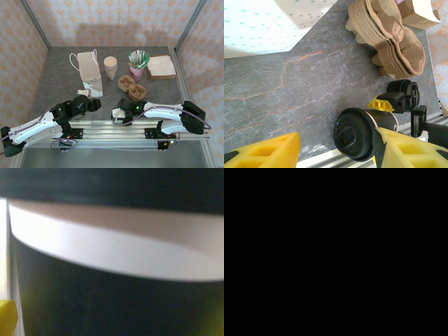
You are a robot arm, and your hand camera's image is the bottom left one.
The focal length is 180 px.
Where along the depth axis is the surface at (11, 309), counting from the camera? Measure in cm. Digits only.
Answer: 8.7
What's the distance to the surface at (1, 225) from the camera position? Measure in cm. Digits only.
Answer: 9.9
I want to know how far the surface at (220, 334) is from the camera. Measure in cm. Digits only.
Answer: 7.4
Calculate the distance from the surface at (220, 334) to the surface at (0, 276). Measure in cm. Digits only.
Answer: 11.6
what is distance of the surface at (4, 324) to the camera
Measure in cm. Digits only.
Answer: 8.2
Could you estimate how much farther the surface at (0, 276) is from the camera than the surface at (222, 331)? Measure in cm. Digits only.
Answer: 3.2
